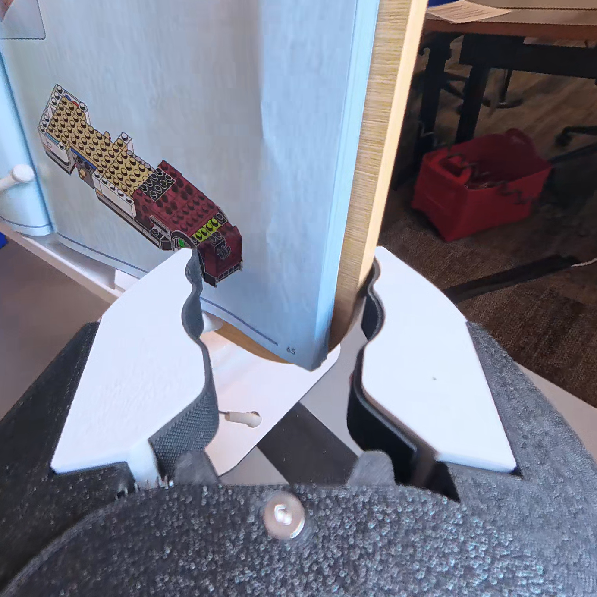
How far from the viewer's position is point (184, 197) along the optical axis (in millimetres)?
129

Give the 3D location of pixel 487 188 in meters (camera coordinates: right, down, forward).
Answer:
(0.681, -0.410, 1.269)

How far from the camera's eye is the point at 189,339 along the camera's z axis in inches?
3.32

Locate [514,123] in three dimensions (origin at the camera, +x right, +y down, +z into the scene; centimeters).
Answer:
(130.4, -108.1, 209.1)

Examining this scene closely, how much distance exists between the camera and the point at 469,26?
1028 mm

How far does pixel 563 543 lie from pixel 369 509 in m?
0.028

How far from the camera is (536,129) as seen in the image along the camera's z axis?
201.3 centimetres

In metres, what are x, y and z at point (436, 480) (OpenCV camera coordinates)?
(0.024, 0.032, 0.066)

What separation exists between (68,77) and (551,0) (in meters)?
1.558

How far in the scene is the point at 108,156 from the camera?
14.1cm

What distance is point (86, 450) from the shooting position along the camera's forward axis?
6.2cm

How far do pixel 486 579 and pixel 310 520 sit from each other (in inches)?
0.89

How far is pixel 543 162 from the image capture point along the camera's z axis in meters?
1.335

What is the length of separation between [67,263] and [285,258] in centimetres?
14.3

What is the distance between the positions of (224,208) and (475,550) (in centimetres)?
10.9

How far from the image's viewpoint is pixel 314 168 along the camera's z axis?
0.316 ft

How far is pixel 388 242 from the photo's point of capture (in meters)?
1.509
